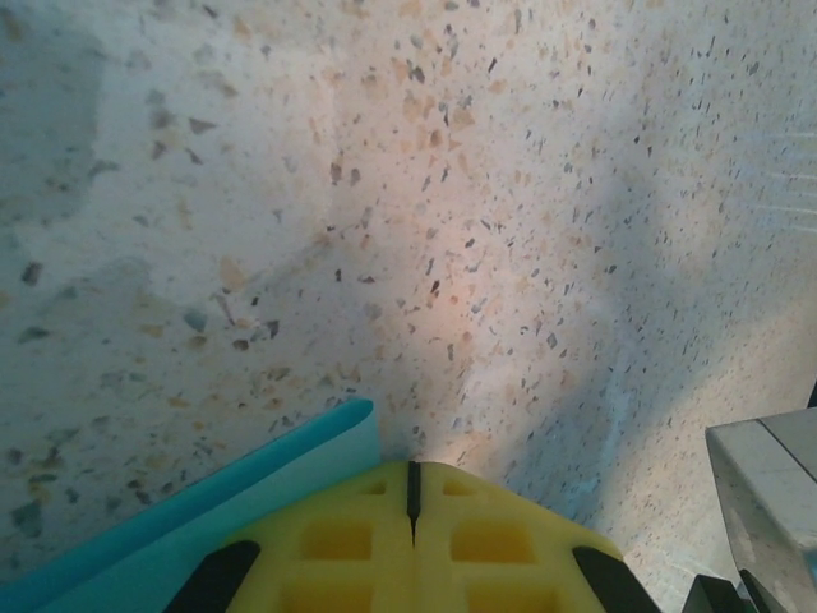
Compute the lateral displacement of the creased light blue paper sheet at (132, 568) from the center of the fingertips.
left 3.5 cm
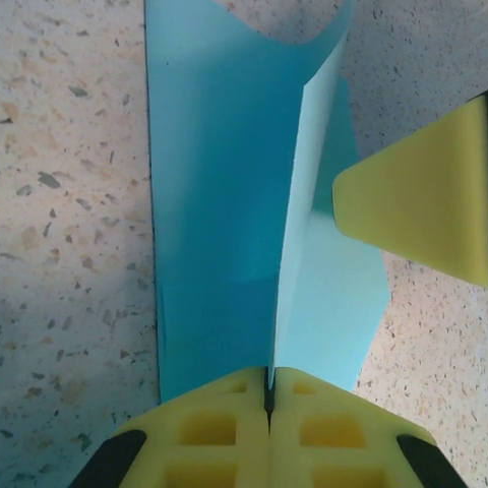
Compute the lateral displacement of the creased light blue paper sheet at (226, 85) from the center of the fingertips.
left 1.6 cm
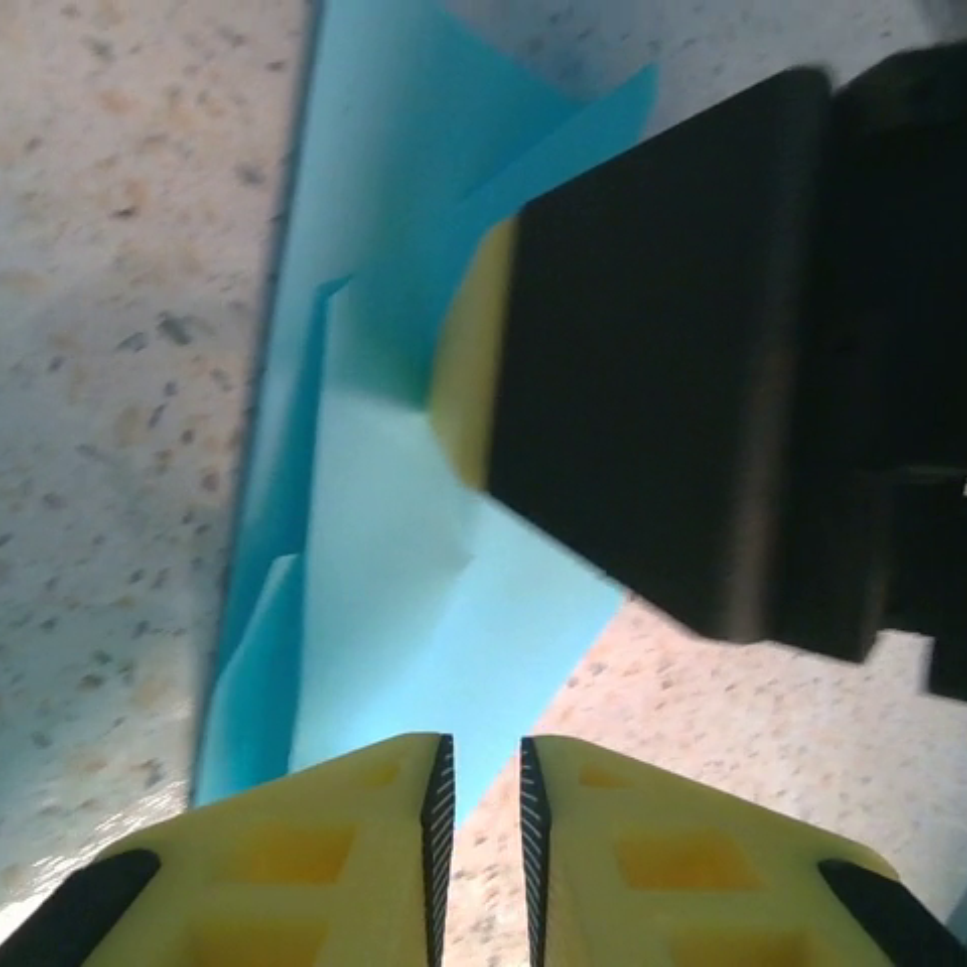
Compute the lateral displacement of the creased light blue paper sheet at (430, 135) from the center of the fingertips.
left 1.1 cm
